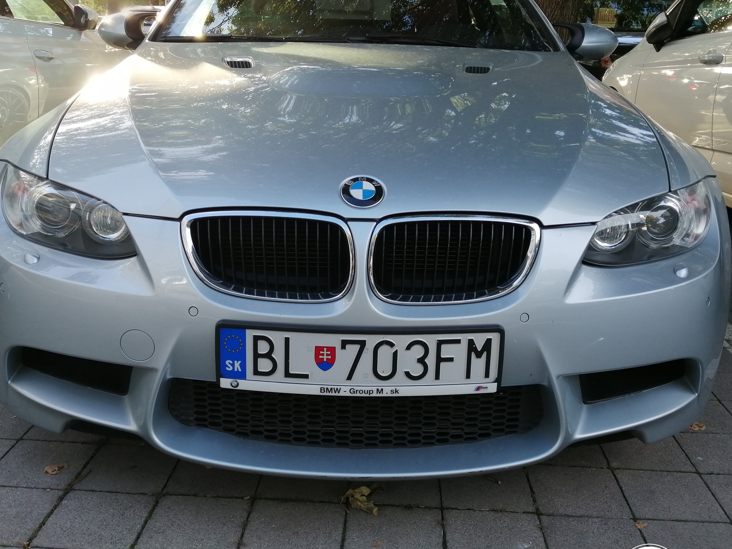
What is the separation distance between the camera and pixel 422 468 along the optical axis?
2.04 meters

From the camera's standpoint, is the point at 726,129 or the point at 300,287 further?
the point at 726,129

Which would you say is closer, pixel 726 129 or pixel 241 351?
pixel 241 351

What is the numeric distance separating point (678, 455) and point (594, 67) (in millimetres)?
6475

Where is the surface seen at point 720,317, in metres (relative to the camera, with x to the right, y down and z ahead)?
(0.92, 0.11, 2.21)

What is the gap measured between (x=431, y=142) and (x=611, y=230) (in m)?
0.51

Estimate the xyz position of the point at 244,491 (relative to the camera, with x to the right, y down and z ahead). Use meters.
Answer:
(-0.34, 0.60, 2.35)

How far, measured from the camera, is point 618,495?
2.41 meters

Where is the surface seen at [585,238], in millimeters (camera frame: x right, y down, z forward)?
(530, -88, 2027)

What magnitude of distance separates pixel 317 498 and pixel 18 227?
3.55 feet

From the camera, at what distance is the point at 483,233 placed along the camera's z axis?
202 cm

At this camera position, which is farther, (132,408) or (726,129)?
(726,129)

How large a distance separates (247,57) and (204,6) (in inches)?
26.5

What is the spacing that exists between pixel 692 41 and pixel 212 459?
3989 millimetres

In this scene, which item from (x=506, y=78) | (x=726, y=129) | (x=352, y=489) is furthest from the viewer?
(x=726, y=129)

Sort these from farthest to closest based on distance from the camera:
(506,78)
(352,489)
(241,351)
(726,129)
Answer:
(726,129), (506,78), (352,489), (241,351)

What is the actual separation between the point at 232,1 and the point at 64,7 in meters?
2.35

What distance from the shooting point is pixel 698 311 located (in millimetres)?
2126

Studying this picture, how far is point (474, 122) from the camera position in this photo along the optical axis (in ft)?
7.72

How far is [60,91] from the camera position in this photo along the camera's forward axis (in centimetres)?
488

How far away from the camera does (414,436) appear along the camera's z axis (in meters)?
2.12

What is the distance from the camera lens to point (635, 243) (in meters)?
2.13

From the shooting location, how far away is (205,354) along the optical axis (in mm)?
1966
